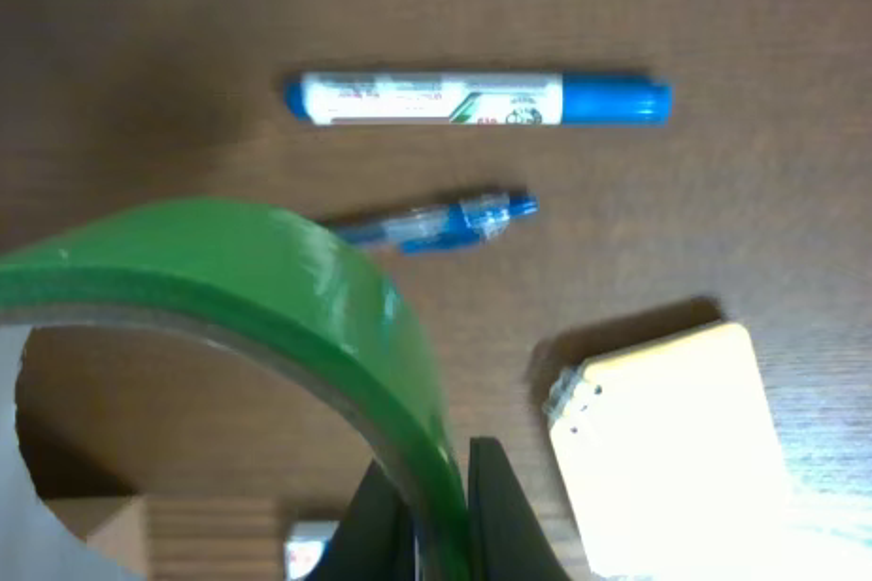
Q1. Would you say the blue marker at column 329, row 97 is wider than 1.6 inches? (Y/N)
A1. N

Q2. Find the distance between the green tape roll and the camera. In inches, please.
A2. 3.0 inches

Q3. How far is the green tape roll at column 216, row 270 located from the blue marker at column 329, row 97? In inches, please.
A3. 6.4 inches

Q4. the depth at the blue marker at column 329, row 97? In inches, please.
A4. 8.9 inches

